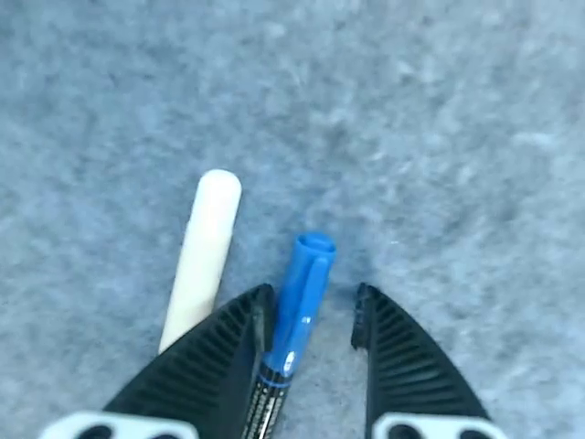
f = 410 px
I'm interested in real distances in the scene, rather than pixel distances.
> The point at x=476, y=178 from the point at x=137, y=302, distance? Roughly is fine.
~11 cm.
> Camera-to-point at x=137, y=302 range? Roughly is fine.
~13 cm.
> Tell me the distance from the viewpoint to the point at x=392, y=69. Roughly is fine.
~11 cm.
